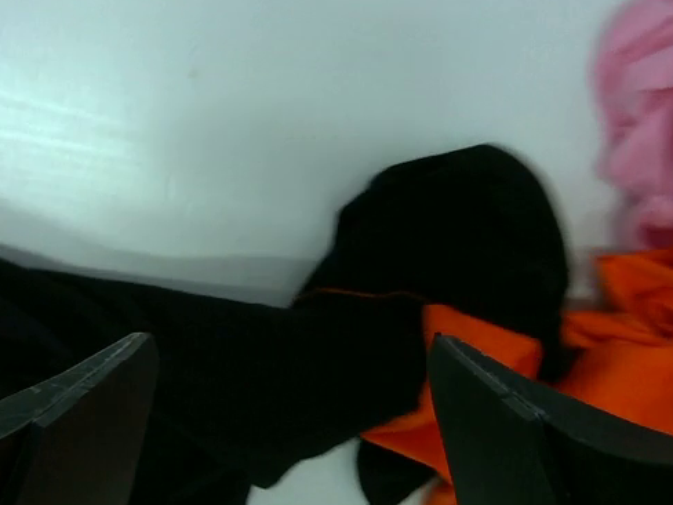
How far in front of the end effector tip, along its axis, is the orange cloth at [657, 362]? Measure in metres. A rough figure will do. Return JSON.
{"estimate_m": 0.07}
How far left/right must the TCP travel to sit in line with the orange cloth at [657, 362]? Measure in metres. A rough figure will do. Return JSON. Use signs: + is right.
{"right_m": 0.19}
